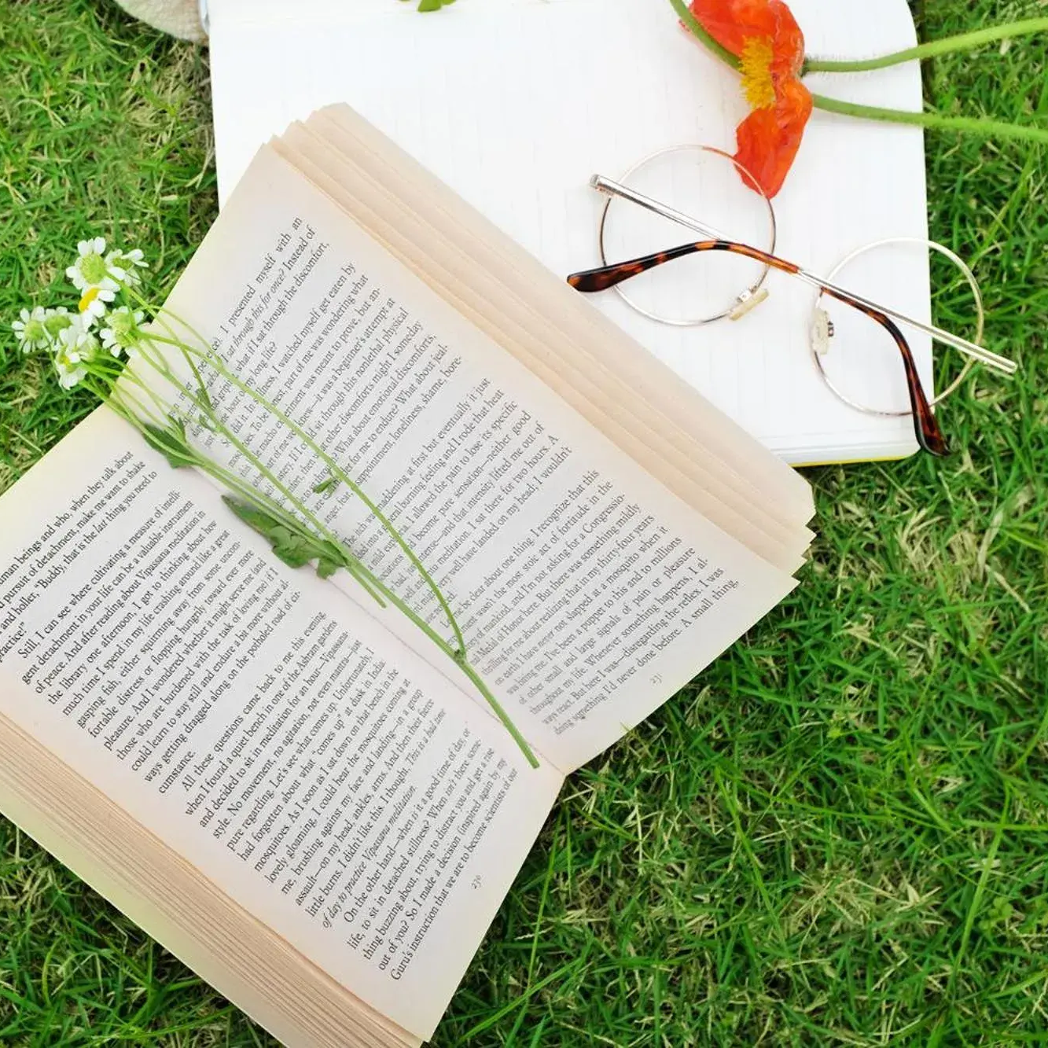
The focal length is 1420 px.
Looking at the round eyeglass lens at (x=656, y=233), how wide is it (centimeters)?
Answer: approximately 5.3 centimeters
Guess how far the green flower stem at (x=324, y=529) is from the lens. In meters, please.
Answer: approximately 0.410 meters
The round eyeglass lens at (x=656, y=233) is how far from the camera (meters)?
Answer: approximately 0.419 meters
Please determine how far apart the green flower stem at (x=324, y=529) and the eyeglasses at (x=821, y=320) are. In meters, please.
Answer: approximately 0.159 meters
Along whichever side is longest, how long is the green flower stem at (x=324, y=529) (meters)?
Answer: approximately 0.168 meters
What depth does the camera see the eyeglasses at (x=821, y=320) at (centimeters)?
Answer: approximately 41.8 centimeters
